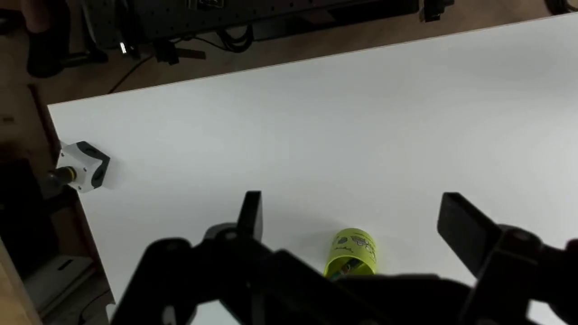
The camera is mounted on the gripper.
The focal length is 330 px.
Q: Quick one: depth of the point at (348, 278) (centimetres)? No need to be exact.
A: About 10 cm.
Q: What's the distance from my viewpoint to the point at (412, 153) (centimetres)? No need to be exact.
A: Depth: 56 cm.
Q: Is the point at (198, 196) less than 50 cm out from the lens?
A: No
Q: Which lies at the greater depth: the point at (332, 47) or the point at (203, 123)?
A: The point at (332, 47), it's more distant.
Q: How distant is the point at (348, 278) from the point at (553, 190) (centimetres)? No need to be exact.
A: That's roughly 58 cm.
